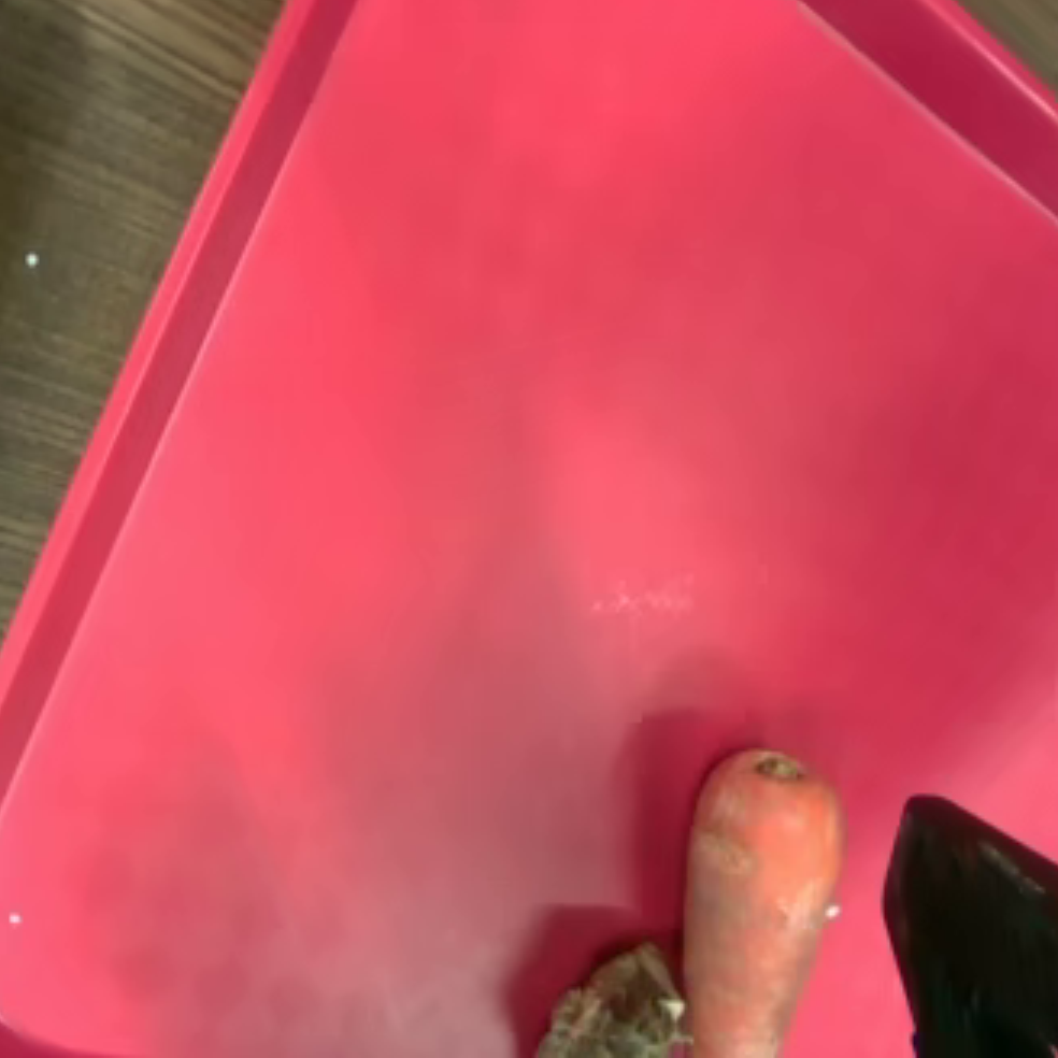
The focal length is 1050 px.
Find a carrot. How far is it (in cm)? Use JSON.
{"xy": [769, 820], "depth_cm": 24.1}
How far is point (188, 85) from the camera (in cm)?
19.0
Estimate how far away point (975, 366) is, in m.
0.277
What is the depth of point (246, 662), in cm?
21.3
